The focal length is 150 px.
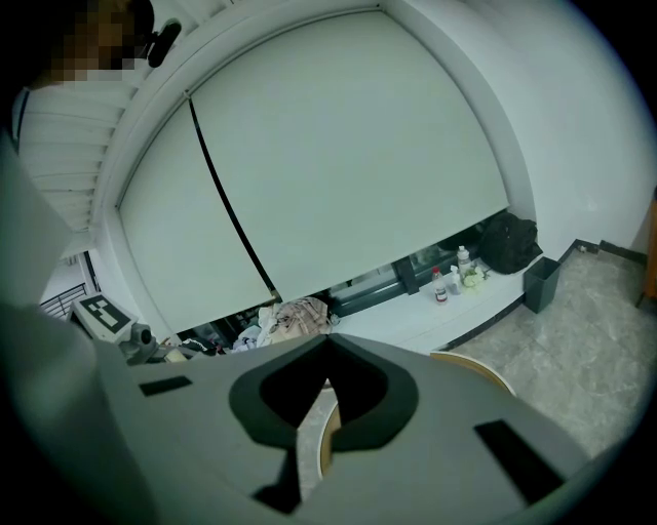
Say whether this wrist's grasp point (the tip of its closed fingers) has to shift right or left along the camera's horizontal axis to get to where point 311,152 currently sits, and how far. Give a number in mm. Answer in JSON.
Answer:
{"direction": "left", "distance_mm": 80}

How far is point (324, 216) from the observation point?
832mm

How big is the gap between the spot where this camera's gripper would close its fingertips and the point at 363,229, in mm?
778

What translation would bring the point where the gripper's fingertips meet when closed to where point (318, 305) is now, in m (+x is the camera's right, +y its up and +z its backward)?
(-0.050, -0.245, -0.844)

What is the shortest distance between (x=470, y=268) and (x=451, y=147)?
2.359 feet

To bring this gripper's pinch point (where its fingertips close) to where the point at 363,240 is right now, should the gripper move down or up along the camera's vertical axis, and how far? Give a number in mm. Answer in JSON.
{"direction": "up", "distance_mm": 150}

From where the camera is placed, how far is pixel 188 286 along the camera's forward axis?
108.0 centimetres

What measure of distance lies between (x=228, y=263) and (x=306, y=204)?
26.55 inches

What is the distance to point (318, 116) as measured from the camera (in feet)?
2.225

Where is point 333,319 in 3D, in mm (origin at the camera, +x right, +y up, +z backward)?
(38, -430, -1035)

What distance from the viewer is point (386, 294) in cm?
102.2

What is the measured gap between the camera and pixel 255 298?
1.020 m

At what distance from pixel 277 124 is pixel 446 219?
3.674 ft

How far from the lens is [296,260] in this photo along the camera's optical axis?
91.9 centimetres

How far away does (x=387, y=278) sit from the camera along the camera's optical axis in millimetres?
1201

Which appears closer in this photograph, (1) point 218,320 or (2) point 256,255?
(2) point 256,255

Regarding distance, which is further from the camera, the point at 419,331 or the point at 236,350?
the point at 236,350

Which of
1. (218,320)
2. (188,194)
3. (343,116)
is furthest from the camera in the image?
(218,320)

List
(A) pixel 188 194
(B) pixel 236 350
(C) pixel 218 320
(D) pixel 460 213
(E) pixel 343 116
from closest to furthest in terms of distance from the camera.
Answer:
(E) pixel 343 116
(D) pixel 460 213
(A) pixel 188 194
(B) pixel 236 350
(C) pixel 218 320

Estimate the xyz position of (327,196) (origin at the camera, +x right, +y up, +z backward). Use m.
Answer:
(0.001, 0.332, -0.800)

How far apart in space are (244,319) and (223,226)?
116.8 cm

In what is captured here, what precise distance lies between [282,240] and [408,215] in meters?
0.728

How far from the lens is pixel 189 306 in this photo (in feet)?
3.764

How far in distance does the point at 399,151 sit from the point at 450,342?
1.171 meters

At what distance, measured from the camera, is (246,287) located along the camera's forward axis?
3.285 ft

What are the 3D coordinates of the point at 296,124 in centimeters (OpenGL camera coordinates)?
(-17.7, 75.0, -70.1)

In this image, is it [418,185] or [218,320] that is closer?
[418,185]
